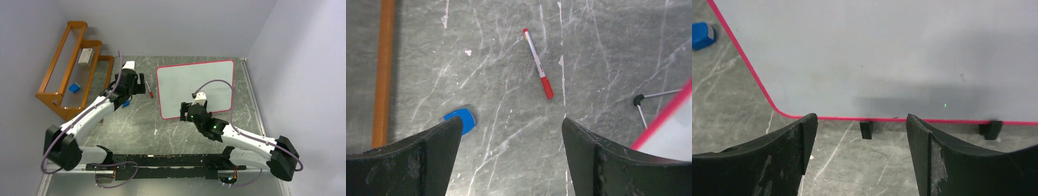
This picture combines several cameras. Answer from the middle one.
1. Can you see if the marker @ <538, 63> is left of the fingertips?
No
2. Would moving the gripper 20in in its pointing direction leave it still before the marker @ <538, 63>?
No
